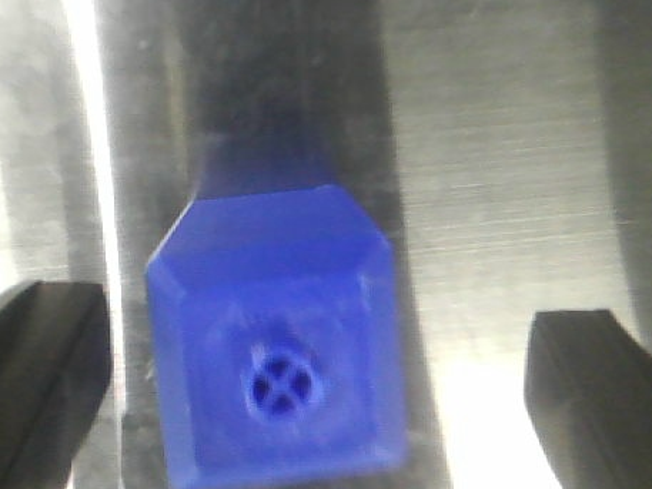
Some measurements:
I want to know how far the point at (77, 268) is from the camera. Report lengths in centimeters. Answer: 19.0 centimeters
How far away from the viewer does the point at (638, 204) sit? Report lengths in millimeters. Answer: 198 millimeters
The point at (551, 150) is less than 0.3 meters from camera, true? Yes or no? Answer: Yes
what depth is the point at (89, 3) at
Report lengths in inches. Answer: 6.9 inches
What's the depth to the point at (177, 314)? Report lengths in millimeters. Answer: 122 millimeters
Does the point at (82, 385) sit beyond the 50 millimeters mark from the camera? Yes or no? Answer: Yes
